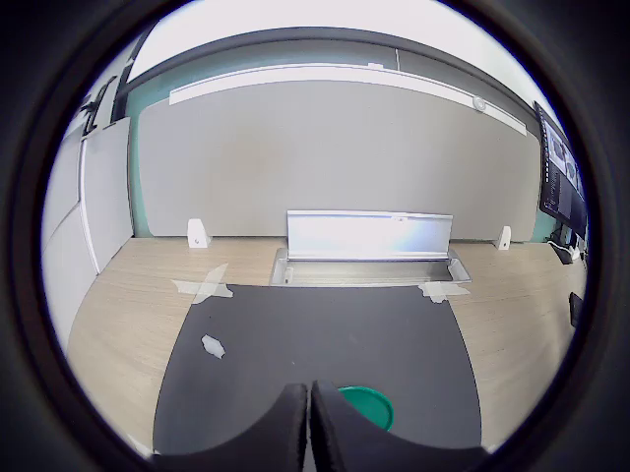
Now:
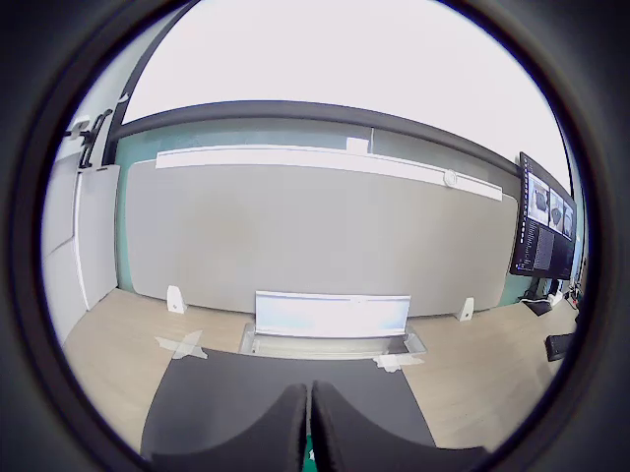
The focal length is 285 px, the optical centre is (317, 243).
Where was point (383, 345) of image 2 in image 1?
[427, 270]
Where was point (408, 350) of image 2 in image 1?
[452, 277]
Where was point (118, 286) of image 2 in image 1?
[134, 235]
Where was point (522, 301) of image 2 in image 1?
[549, 242]
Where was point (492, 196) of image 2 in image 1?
[518, 129]
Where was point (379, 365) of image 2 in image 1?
[425, 293]
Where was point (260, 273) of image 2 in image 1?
[291, 192]
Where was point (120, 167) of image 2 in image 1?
[130, 118]
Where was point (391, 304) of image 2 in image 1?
[433, 223]
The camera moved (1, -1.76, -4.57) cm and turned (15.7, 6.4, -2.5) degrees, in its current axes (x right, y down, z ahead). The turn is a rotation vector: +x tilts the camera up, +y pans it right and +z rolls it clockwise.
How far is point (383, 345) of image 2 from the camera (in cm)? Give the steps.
In image 1: (427, 270)
Lens distortion: too large to triangulate
Estimated depth ≈ 50.6 cm
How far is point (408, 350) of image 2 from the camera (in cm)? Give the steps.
In image 1: (452, 277)
Lens distortion: too large to triangulate
Estimated depth ≈ 47.7 cm
